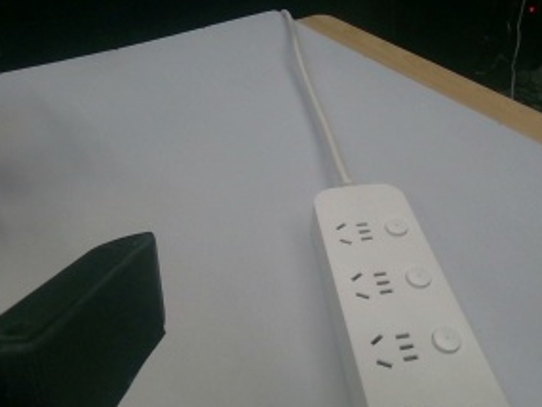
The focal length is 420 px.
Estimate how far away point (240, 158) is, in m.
0.371
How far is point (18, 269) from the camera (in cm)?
27.3
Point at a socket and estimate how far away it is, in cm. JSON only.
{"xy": [428, 400], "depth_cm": 19.5}
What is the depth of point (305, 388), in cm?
22.8
